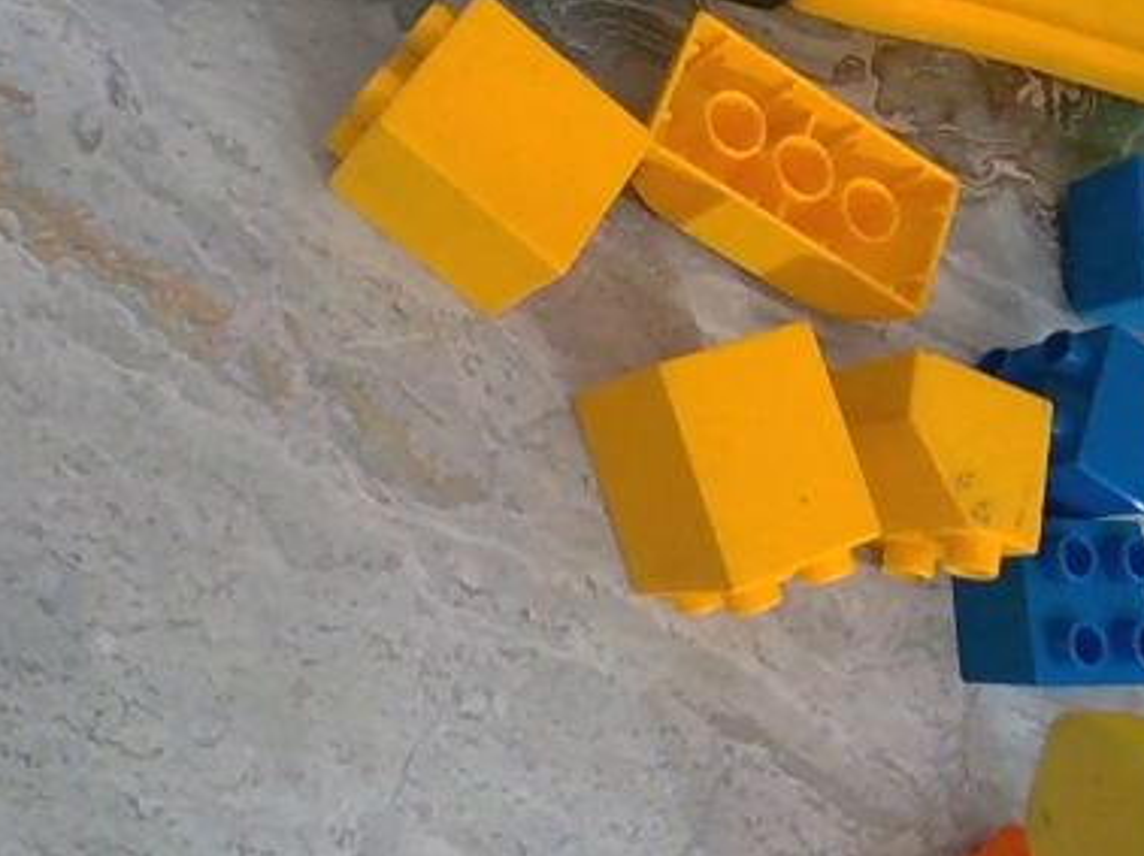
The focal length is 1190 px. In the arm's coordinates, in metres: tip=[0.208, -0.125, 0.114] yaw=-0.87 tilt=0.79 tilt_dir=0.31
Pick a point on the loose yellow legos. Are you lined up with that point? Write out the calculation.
Loose yellow legos: pixel (491, 152)
Spot straight below the gripper: (203, 724)
Offset right in the picture ≈ 0.036 m
Offset up in the picture ≈ 0.087 m
Picture right, in the arm's axes = (cos(yaw), sin(yaw)) = (cos(-0.87), sin(-0.87)) = (0.645, -0.764)
Picture up, in the arm's axes = (-sin(yaw), cos(yaw)) = (0.764, 0.645)
Move = offset right × picture right + offset up × picture up = 0.036 × (0.645, -0.764) + 0.087 × (0.764, 0.645) = (0.090, 0.029) m
New position = tip + move = (0.208, -0.125) + (0.090, 0.029) = (0.298, -0.096) m
Length of the move = √(0.090² + 0.029²) = 0.095 m
Lined up (within 0.02 m)? 0.095 ≥ 0.02, so no
